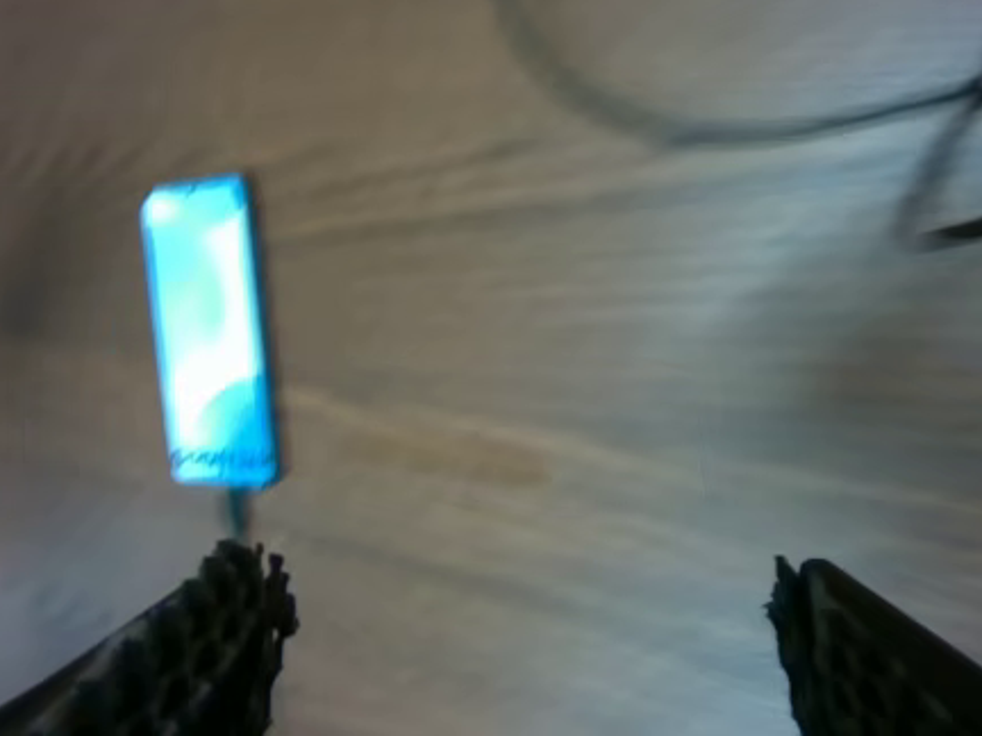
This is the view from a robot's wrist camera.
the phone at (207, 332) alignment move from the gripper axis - left by 18cm, down by 9cm
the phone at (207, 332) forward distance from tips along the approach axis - 27cm
